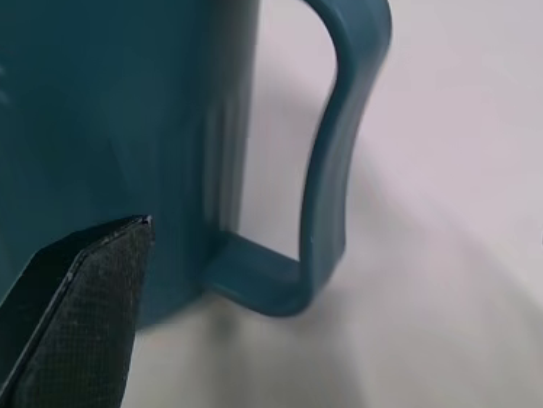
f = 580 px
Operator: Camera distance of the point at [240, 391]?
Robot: The depth is 124 millimeters.
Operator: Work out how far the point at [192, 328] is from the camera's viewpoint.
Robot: Its depth is about 135 millimeters.
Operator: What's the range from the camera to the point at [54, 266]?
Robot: I'd say 73 millimeters.
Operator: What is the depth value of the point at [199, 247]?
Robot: Around 128 millimeters.
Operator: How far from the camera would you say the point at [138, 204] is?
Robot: The depth is 109 millimeters.
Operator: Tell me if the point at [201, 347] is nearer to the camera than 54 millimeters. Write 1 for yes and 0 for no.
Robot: 0
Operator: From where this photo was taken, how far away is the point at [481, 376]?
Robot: Its depth is about 133 millimeters.
